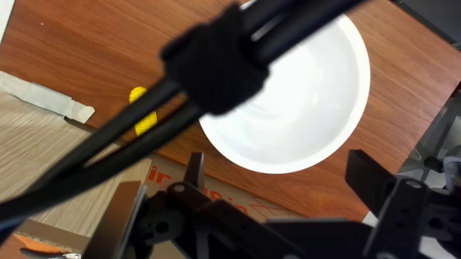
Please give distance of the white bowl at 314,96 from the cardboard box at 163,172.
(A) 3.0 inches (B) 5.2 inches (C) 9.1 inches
(C)
